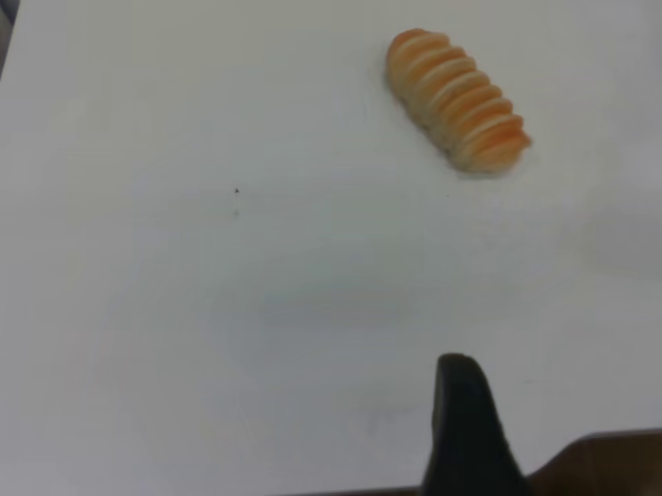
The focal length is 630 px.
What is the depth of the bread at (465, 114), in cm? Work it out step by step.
Physical size: about 12.6 cm
Endpoints: (396, 36), (512, 166)
Size in pixels = sqrt((512 - 396)^2 + (166 - 36)^2) = 174 px
Distance from the camera = focal length * physical size / size in pixels = 630 * 12.6 / 174 = 45.6 cm
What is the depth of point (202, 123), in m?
0.493
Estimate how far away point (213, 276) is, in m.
0.428
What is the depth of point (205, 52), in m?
0.531
